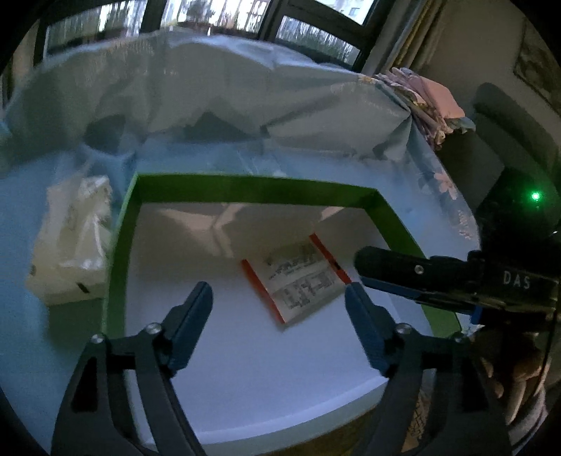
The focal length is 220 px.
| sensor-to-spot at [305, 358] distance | 15.8 cm. |
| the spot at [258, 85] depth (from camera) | 35.1 cm. |
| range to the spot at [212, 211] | 19.6 cm. |
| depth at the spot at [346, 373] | 15.5 cm. |
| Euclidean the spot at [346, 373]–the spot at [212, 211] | 19.5 cm. |
